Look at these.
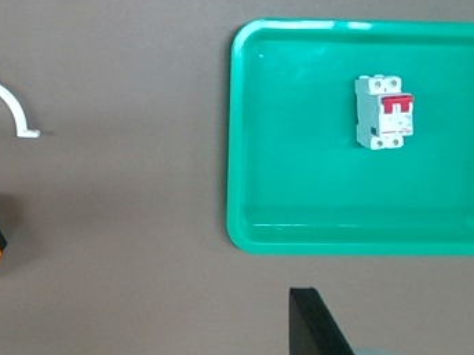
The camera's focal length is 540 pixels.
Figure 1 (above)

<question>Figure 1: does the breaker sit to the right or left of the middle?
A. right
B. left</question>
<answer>A. right</answer>
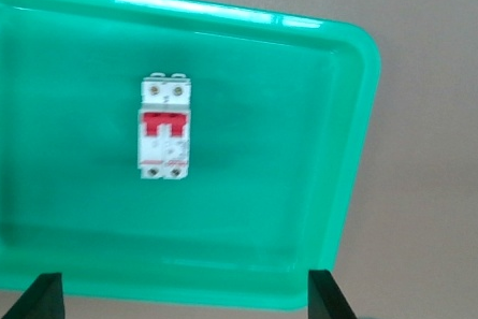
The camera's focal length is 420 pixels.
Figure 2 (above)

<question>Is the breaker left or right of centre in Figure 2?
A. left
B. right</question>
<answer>A. left</answer>
